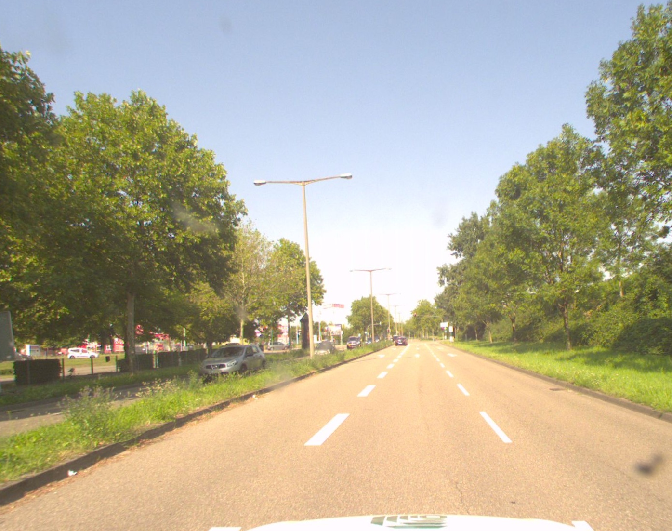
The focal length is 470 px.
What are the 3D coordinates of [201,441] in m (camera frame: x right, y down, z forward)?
(-2.13, 2.81, 7.59)

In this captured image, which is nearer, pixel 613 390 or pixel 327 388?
pixel 613 390

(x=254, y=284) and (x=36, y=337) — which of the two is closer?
(x=36, y=337)

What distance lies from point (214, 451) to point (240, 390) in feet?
19.4

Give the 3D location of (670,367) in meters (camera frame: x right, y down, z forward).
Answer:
(10.80, 3.15, 13.42)

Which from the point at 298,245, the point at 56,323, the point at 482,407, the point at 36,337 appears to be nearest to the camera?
the point at 482,407

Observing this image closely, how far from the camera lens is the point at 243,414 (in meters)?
10.1

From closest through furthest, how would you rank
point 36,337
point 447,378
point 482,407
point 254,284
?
point 482,407, point 447,378, point 36,337, point 254,284

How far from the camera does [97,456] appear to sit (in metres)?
6.33

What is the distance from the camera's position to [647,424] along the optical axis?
7133 mm

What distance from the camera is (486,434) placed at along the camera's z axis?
6.93 metres

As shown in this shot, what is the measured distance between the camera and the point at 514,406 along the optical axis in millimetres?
9713

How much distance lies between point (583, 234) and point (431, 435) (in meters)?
20.2

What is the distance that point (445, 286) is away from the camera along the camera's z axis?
77847 mm

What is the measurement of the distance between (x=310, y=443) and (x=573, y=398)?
720 centimetres

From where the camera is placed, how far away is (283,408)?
35.0 ft

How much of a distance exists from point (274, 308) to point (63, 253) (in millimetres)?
28901

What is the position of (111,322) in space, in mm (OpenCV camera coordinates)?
(-19482, 5226, 44478)

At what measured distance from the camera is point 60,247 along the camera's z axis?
25.4 m

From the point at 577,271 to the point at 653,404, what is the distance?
1614 cm

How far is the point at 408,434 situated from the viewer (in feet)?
23.4

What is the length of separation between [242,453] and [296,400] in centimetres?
579

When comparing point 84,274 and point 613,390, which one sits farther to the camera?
point 84,274
